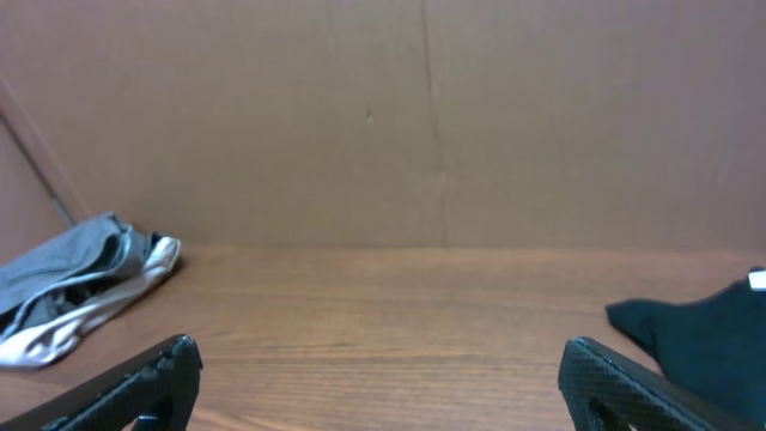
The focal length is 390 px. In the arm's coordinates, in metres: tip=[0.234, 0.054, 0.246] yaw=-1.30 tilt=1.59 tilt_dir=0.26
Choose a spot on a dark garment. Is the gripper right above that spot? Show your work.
Dark garment: at (703, 337)
Where the gripper would land: below the picture
Error right in the picture: about 0.290 m
Error up in the picture: about 0.231 m
Picture right, in the arm's axes = (cos(yaw), sin(yaw)) = (cos(-1.30), sin(-1.30)) = (0.267, -0.964)
Picture up, in the arm's axes = (-sin(yaw), cos(yaw)) = (0.964, 0.267)
Move = error right * picture right + error up * picture up = 0.290 * (0.267, -0.964) + 0.231 * (0.964, 0.267) = (0.300, -0.218) m
New position = tip + move = (0.234, 0.054) + (0.300, -0.218) = (0.534, -0.164) m
Length of the move = sqrt(0.300^2 + (-0.218)^2) = 0.371 m
Lined up (within 0.02 m)? 0.371 >= 0.02, so no
